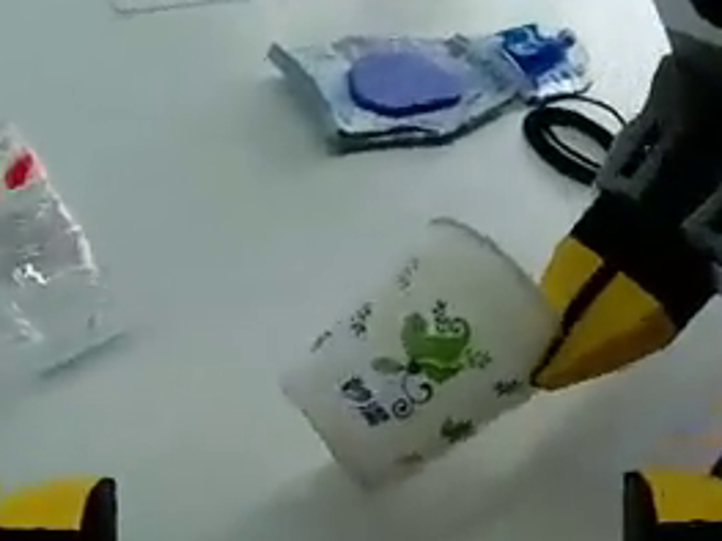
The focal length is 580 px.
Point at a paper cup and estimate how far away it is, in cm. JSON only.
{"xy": [437, 350], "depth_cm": 17.1}
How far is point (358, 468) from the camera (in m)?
0.16
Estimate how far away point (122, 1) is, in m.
0.48
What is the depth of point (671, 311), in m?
0.16
